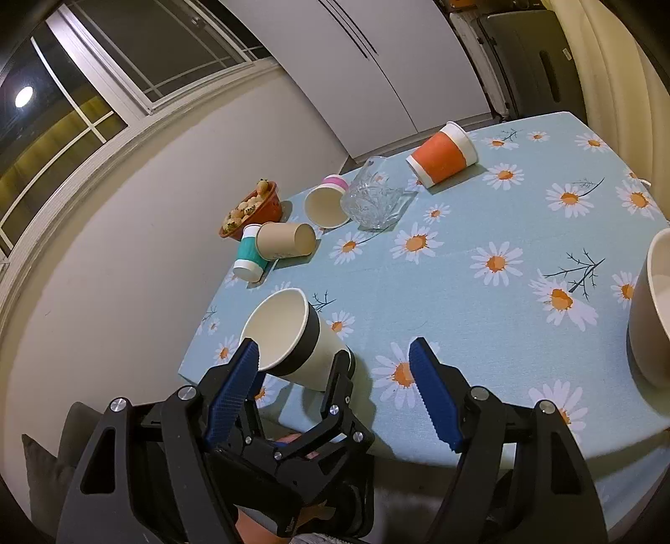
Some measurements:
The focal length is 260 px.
[request] Please tell me whether pixel (309, 487) or pixel (157, 282) is farther from the camera. Format: JSON
[reply] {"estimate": "pixel (157, 282)"}
[request] Which would the camera see as farther away: pixel (411, 468) or pixel (246, 355)? Format: JSON
[reply] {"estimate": "pixel (411, 468)"}
[request] What's the length of the vector from pixel (510, 105) to pixel (246, 355), in mm? Format: JSON
[reply] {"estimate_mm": 1373}
